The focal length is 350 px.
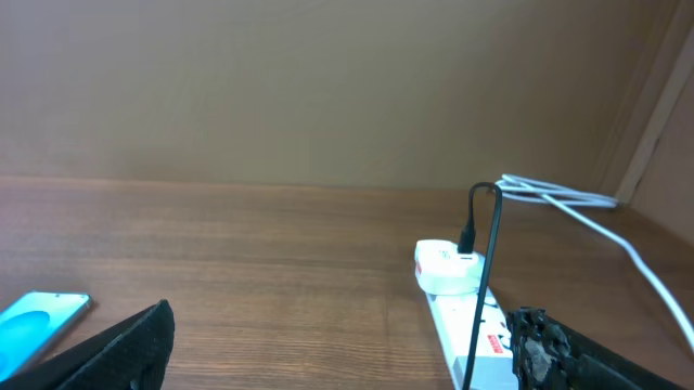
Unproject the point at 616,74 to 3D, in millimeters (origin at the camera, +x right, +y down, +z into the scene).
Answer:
(457, -201, 583)

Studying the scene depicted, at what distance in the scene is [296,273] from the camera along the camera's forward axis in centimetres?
41.0

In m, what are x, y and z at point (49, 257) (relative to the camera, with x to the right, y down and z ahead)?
(-0.349, 0.075, 0.414)

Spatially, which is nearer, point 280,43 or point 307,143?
point 280,43

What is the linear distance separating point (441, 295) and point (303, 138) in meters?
0.364

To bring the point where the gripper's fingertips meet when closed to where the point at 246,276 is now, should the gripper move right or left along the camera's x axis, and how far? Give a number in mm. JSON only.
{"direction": "left", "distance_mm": 110}

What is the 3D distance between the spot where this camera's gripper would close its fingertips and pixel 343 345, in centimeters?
24.8

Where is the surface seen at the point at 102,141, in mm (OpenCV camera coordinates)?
(-410, -90, 593)

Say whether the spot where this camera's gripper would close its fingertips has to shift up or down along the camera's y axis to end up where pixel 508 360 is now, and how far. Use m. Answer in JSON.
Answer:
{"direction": "down", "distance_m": 0.100}

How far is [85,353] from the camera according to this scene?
0.065m

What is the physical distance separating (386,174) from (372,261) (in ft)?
0.780

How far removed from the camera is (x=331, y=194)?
2.010ft

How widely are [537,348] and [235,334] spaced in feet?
0.978

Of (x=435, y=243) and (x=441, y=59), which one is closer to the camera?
(x=435, y=243)

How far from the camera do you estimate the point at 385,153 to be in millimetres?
625

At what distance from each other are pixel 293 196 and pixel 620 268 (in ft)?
1.574

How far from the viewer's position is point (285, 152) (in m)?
0.615

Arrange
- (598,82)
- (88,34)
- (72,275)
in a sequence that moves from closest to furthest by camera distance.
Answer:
(72,275)
(88,34)
(598,82)

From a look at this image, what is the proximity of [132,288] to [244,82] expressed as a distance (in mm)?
345

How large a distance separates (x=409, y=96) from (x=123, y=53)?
1.492ft

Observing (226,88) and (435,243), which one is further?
(226,88)

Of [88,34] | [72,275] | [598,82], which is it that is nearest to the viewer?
[72,275]

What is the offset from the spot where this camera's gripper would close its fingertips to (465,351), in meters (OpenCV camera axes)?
(0.102, 0.096, 0.197)

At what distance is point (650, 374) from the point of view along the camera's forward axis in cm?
6.1

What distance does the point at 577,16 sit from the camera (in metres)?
0.542

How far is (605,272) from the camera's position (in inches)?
17.71

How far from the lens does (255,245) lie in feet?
1.508
